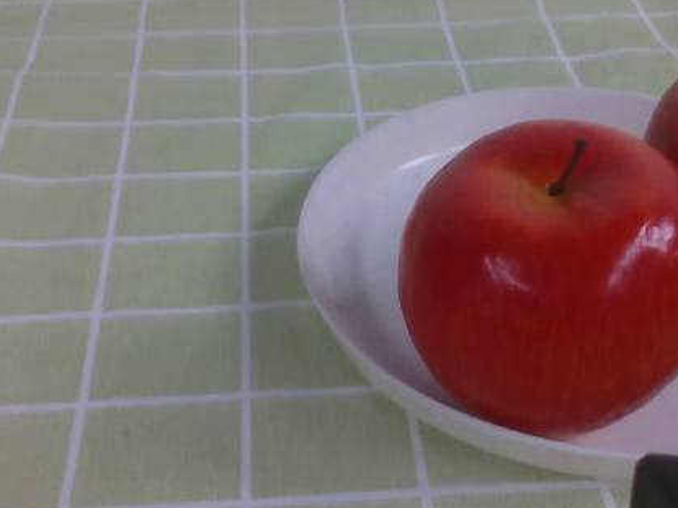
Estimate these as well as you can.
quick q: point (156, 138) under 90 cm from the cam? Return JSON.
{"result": true}
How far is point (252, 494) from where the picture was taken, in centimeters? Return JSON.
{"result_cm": 26.6}
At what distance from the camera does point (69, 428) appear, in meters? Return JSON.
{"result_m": 0.286}
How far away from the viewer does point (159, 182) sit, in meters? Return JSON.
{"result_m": 0.386}
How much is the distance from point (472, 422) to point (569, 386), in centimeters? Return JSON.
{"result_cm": 2.7}
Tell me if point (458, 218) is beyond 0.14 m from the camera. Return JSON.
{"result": true}
